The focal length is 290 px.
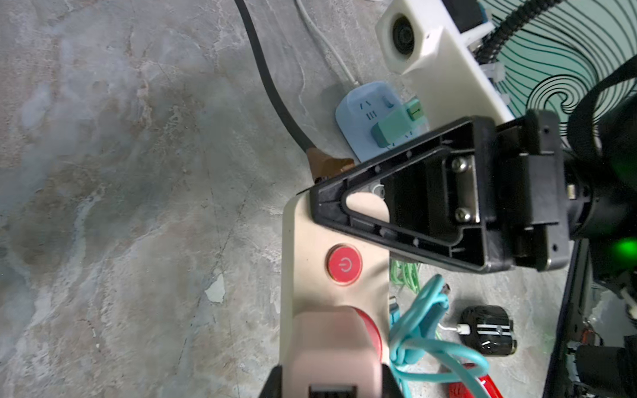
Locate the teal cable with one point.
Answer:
(427, 349)

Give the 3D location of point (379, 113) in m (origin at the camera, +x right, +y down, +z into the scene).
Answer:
(0.073, -0.095, 0.350)

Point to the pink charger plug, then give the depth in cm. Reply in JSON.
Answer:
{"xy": [335, 349], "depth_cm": 7.6}

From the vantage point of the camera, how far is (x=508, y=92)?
0.58 m

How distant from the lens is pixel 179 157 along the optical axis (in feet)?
0.85

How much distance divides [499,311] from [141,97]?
438 millimetres

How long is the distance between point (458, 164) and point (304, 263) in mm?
79

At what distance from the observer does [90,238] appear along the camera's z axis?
21.2 cm

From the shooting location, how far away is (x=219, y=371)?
22.0 cm

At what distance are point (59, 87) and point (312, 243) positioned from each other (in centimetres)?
24.8

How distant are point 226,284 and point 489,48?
9.33 inches

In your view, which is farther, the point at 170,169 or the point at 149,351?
the point at 170,169

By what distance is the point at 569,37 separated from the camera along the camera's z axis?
484mm

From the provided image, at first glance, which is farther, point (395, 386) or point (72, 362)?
point (72, 362)

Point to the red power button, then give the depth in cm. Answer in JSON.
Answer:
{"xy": [344, 264], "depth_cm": 12.3}

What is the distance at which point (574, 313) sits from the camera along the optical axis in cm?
45.7

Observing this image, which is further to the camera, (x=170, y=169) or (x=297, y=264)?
(x=170, y=169)

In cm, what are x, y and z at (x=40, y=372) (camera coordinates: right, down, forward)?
(-16.9, 9.9, 17.9)

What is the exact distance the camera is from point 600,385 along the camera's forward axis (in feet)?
1.22

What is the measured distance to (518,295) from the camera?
42.1 centimetres
